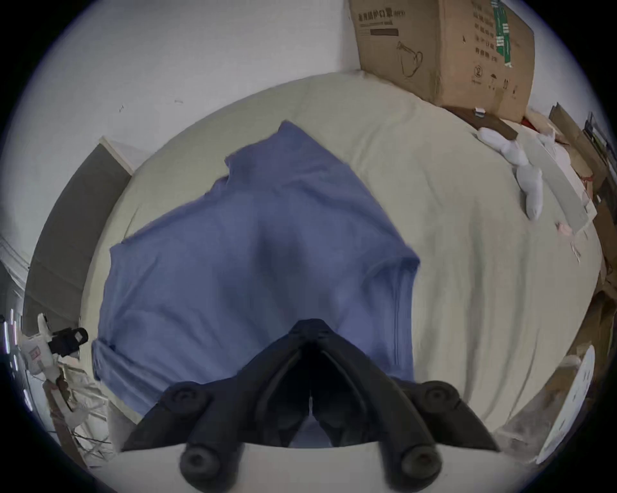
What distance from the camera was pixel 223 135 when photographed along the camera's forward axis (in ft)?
1.639

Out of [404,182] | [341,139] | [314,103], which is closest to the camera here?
[404,182]

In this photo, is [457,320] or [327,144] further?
[327,144]

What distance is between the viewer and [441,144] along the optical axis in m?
0.254

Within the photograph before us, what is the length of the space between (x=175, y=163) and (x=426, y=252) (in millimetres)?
795

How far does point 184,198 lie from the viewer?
35.3cm

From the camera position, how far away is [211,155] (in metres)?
0.436

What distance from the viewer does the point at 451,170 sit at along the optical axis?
220 millimetres

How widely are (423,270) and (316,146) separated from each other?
10.86 inches

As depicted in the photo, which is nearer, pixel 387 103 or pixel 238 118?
pixel 387 103

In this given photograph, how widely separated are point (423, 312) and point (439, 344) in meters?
0.038

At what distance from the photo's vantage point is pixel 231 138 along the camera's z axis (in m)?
0.458

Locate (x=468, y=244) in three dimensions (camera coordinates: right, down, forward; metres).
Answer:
(0.192, -0.003, 0.164)

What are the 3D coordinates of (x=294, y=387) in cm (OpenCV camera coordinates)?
(-0.7, 6.8, 7.1)

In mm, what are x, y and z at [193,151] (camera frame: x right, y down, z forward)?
(-425, -354, 527)

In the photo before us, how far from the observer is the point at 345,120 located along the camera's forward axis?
1.154 ft

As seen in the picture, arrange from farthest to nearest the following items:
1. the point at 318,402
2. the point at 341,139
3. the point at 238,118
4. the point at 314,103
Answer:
the point at 238,118
the point at 314,103
the point at 341,139
the point at 318,402

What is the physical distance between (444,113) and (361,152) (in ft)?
1.191

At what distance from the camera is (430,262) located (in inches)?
6.69

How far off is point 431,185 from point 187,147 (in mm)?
839

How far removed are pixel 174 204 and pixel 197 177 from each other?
0.093m

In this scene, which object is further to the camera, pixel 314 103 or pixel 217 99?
pixel 217 99

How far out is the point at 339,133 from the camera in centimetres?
32.7
